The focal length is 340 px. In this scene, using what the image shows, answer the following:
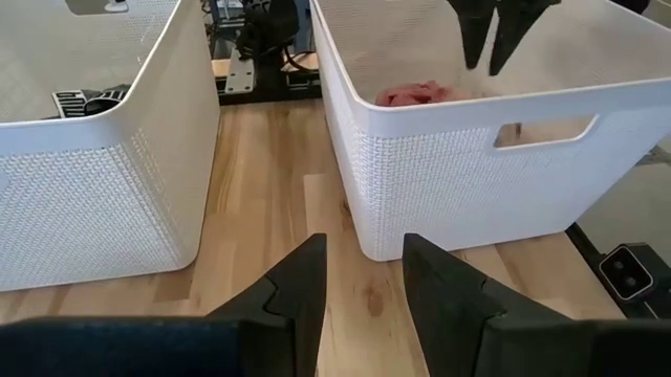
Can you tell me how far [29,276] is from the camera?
0.35 metres

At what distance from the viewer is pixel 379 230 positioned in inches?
13.19

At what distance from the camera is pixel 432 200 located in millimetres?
306

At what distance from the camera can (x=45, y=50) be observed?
0.50 meters

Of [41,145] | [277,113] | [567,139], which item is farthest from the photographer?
[277,113]

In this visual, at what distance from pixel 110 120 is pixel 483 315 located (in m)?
0.25

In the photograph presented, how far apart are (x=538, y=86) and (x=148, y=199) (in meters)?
0.47

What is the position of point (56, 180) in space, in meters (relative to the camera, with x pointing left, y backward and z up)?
(0.212, -0.252, 0.008)

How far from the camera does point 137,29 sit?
0.50 meters

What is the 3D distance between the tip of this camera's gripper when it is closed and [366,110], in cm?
13.6

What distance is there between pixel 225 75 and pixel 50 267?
0.45 meters

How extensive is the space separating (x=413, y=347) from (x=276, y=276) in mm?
296

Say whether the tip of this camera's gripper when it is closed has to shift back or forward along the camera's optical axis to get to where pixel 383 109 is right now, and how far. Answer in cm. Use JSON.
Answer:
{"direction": "forward", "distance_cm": 11.0}

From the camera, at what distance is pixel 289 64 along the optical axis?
63.7cm

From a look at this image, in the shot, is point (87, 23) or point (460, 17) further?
point (87, 23)

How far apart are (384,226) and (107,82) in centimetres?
51.3

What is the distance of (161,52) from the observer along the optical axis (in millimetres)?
303

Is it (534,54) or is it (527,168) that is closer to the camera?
(527,168)

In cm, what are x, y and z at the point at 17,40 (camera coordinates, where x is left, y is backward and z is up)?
(45.8, -48.2, 21.6)

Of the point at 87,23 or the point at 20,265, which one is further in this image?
the point at 87,23

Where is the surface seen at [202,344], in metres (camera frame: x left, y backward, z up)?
(0.014, -0.034, -0.016)

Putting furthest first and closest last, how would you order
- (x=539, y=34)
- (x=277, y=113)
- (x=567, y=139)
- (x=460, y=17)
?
(x=277, y=113), (x=539, y=34), (x=460, y=17), (x=567, y=139)

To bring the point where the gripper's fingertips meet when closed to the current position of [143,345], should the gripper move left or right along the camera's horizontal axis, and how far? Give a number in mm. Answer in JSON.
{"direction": "left", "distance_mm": 30}

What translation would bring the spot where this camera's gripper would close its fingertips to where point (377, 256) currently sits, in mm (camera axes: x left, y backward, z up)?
(-34, -267, -53)

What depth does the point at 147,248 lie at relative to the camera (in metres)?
0.34

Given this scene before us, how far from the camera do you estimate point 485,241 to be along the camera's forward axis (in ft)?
1.28

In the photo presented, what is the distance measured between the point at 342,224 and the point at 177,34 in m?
0.28
